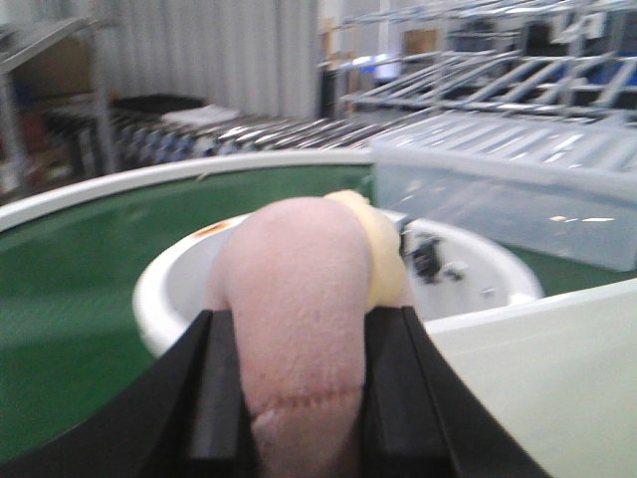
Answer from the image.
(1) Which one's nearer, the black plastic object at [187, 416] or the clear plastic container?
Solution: black plastic object
